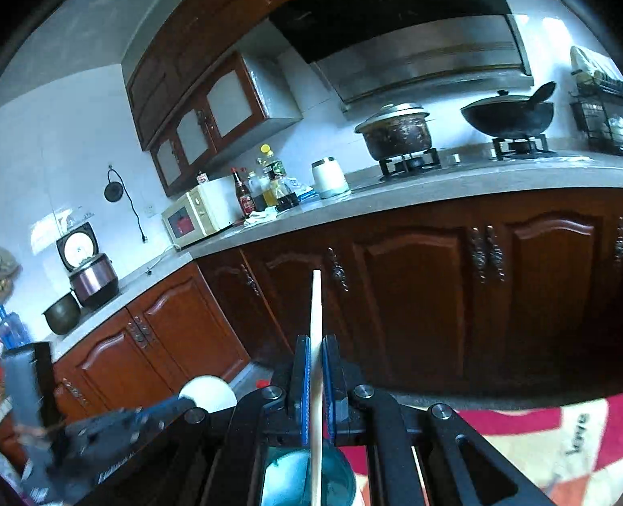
In this picture, how far from the camera is the cup at <336, 490>?
0.175 meters
I want to know how far pixel <428, 391> is from the camera.
0.752 meters
Quick one: depth of pixel <154, 322>?
0.925 meters
Pixel <382, 253> and pixel <442, 88>: which of them is farther from the lens?
pixel <442, 88>
What's the camera's distance to pixel <156, 172>?
1.493 meters
How far apart are the cup at <336, 490> and pixel <156, 172> in real space, point to point?
1.951 meters
What's the depth of pixel <220, 160> in this frame?
1.322 meters
Give me the depth of pixel <217, 282>.
1.107 meters
